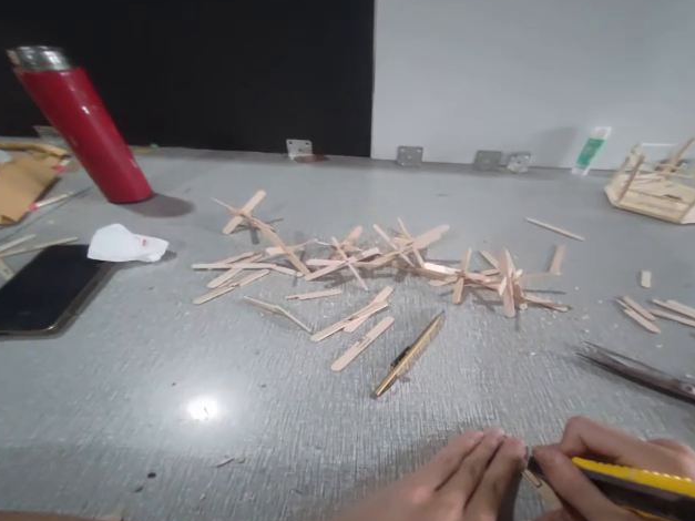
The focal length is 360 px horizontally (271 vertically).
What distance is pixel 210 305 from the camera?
369mm

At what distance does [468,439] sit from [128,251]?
1.386 feet

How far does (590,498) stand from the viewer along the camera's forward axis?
15.0 centimetres

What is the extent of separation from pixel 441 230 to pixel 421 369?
8.57 inches

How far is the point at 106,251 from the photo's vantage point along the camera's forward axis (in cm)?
42.4

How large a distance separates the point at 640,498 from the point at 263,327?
305mm

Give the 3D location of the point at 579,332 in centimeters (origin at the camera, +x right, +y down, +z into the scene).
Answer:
(22.7, 9.2, 31.9)

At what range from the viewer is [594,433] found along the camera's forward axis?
16.8 cm

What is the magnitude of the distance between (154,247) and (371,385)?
0.33 m

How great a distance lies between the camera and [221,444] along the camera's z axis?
23.1cm

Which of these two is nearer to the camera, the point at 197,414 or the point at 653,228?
the point at 197,414

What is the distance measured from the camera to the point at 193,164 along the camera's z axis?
0.73m

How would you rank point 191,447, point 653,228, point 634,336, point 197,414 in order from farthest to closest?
point 653,228
point 634,336
point 197,414
point 191,447

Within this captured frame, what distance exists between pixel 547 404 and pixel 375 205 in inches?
17.32

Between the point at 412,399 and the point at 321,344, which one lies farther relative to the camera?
the point at 321,344

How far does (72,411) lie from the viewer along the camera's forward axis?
26.4 centimetres

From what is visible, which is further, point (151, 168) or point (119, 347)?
point (151, 168)

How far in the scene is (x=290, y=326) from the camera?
13.33 inches

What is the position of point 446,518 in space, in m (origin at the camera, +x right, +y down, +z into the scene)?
(0.047, 0.165, 0.143)

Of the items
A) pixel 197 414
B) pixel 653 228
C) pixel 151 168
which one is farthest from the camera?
pixel 151 168

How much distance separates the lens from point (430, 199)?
603 mm

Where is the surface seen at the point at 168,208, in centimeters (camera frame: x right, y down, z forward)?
(-25.2, -9.1, 57.0)

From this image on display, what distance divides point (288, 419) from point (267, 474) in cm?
4.7
